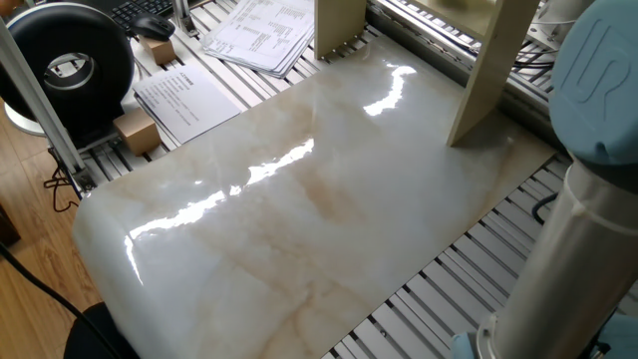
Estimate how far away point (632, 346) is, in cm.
53.8
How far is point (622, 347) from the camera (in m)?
0.54
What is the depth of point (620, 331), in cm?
54.8
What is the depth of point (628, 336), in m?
0.55
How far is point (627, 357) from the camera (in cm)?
52.8
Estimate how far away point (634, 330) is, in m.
0.55
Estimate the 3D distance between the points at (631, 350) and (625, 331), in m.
0.02
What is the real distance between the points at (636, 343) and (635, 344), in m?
0.002
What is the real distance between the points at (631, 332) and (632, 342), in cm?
1.3
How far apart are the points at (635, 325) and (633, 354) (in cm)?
4.0
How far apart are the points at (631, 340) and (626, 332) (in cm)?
1.0
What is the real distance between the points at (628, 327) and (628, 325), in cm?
0.3
